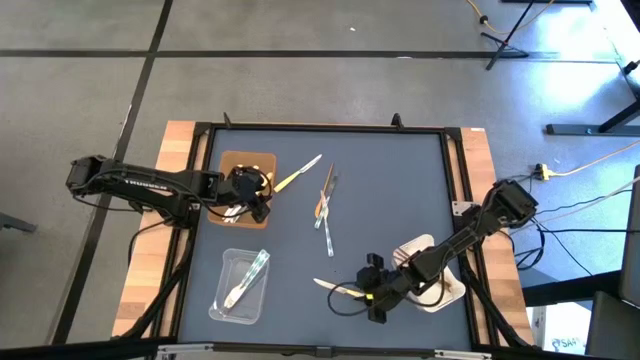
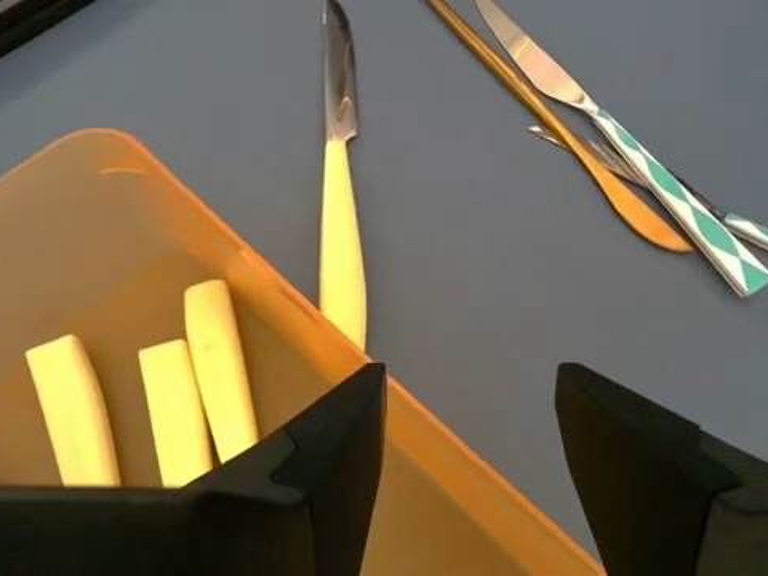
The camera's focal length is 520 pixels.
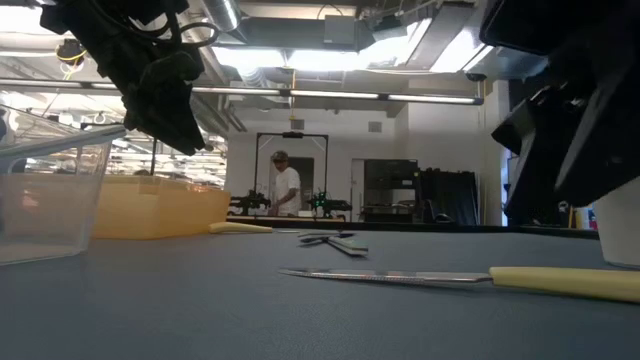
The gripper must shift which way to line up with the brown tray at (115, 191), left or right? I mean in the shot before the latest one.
Left!
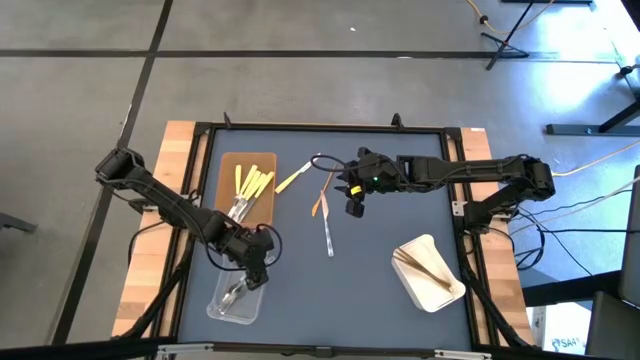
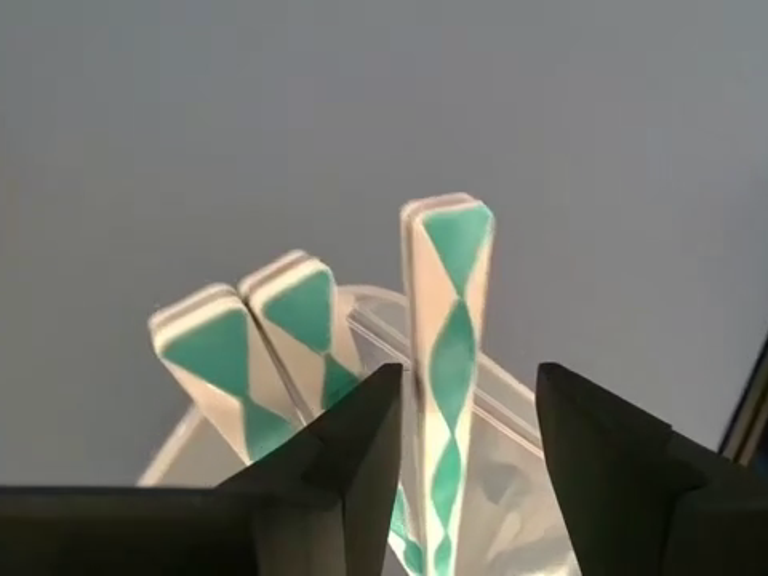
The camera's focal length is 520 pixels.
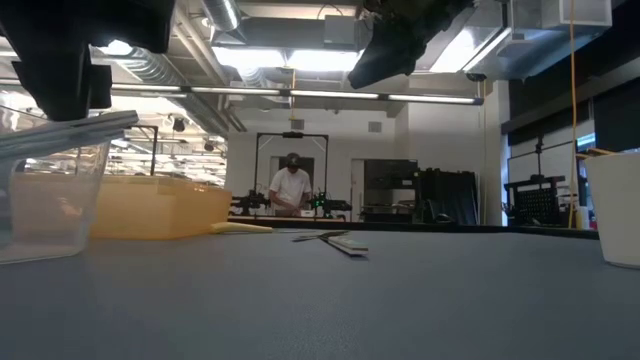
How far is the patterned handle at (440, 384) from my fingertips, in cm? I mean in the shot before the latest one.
Approximately 1.7 centimetres.
